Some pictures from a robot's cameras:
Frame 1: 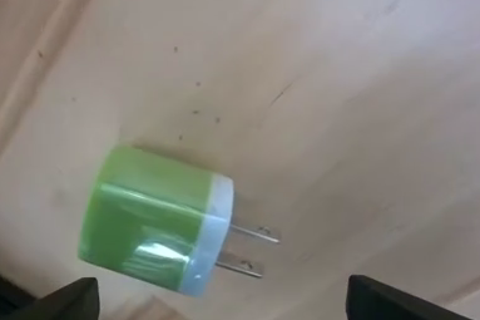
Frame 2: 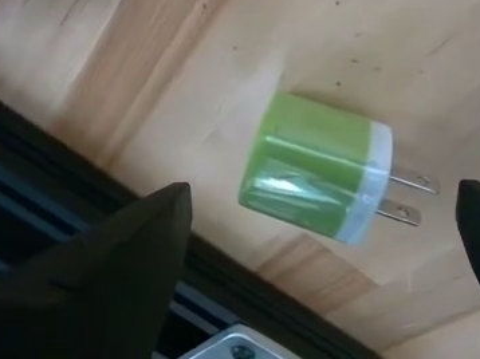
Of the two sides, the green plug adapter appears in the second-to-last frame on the left.
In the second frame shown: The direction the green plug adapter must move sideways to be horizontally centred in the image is left.
